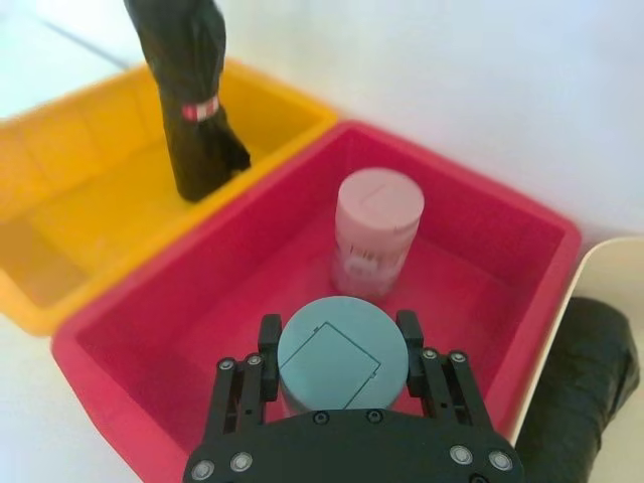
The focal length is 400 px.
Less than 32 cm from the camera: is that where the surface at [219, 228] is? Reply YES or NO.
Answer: YES
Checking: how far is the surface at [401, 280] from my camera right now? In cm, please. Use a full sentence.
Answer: Looking through the camera, the surface at [401, 280] is about 28.6 cm away.
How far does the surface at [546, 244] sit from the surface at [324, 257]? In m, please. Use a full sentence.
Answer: The distance from the surface at [324, 257] to the surface at [546, 244] is 0.149 m.
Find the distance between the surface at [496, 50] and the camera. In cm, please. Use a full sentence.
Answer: The surface at [496, 50] appears at a camera distance of 22.8 cm.
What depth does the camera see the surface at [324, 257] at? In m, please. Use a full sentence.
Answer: The z-distance from the camera to the surface at [324, 257] is 0.295 m.
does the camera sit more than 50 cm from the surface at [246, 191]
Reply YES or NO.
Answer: NO
